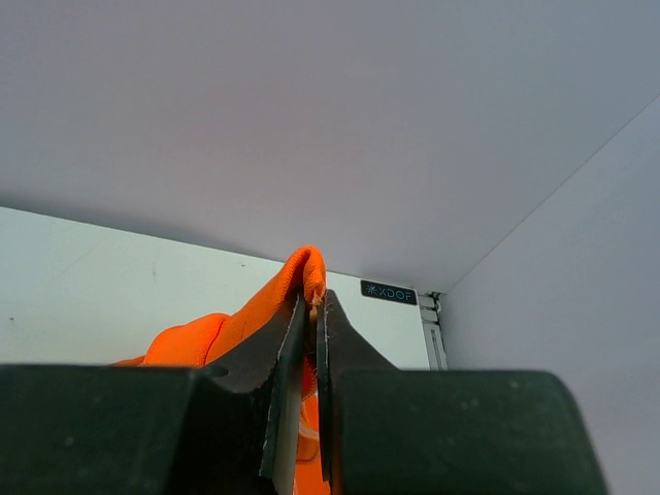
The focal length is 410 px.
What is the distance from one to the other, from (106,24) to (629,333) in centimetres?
63.5

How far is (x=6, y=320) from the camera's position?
489mm

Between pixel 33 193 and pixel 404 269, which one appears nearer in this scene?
pixel 33 193

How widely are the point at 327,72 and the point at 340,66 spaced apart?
1.6 cm

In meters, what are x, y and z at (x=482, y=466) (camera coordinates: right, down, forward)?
(0.011, 0.015, 0.028)

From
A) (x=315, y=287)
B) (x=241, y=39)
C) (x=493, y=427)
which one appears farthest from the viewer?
(x=241, y=39)

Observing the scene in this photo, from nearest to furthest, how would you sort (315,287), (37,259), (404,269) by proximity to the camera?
1. (315,287)
2. (37,259)
3. (404,269)

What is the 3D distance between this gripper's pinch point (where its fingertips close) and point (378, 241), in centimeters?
52.0

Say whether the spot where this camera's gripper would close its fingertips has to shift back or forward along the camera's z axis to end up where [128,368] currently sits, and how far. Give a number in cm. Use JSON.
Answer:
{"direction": "back", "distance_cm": 11.6}

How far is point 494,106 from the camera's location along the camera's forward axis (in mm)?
469

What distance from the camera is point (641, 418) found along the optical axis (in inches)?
16.15

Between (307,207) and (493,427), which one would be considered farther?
(307,207)

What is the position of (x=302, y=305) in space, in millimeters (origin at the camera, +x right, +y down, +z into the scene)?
(-8, 16, 122)

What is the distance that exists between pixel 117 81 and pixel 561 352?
0.624 m

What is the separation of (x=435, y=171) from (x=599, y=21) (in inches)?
9.01

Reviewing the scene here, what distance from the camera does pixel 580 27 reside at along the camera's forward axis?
400 millimetres

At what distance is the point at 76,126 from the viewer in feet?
1.590

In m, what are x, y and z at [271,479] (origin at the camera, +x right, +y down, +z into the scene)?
(-0.010, 0.038, 0.067)

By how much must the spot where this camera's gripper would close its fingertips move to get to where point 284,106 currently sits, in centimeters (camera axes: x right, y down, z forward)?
(-4.7, -18.7, 31.9)

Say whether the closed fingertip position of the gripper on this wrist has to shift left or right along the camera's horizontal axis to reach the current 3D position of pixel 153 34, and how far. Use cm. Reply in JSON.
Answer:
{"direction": "left", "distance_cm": 17.3}

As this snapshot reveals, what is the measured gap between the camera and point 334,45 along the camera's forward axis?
41.4 cm

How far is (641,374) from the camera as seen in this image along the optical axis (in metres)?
0.419

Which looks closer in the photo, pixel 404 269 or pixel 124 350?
pixel 124 350

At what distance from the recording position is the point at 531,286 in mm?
584

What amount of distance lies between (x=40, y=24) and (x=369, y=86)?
336 mm

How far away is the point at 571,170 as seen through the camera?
1.791ft

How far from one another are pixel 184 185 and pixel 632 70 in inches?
21.98
